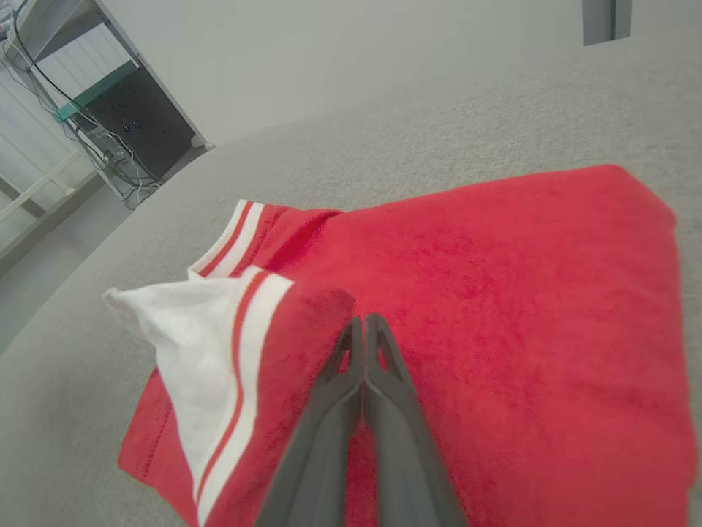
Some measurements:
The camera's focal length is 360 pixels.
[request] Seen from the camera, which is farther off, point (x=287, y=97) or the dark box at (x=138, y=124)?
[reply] The dark box at (x=138, y=124)
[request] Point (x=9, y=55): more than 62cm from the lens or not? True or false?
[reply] True
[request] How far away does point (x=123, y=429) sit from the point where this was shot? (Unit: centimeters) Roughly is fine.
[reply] 20cm
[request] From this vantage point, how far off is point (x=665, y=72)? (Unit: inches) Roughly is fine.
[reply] 8in
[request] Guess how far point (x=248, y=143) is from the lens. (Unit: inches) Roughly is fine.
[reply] 20in
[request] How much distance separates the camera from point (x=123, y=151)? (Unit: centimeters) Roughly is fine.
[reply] 189cm
